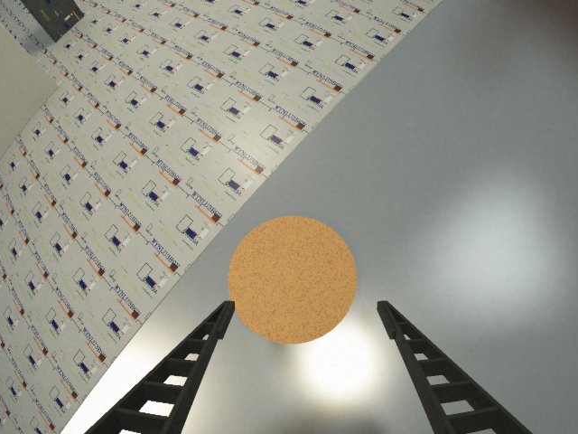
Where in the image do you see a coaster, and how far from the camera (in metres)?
[292,279], 0.243 metres

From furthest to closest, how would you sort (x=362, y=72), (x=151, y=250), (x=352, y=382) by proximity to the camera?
1. (x=362, y=72)
2. (x=151, y=250)
3. (x=352, y=382)

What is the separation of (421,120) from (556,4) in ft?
1.083

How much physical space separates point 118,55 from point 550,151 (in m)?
1.488

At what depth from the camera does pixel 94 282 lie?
3.019ft

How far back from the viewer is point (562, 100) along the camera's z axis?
10.38 inches

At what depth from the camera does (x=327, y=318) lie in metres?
0.231

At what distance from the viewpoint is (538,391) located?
193 millimetres

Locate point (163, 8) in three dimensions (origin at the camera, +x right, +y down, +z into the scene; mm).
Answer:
(-573, -922, 1278)

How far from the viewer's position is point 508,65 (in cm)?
28.3

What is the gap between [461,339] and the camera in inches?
8.53

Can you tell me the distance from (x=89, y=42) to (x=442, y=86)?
163.4 cm

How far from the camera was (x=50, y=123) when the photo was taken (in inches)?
45.67

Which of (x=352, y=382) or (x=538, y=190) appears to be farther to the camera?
(x=538, y=190)

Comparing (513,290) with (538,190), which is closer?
(513,290)

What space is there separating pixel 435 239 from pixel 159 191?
2.937 feet

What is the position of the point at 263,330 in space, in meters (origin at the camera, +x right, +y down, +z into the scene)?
(-0.019, 0.080, 0.234)

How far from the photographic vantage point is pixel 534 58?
0.283m
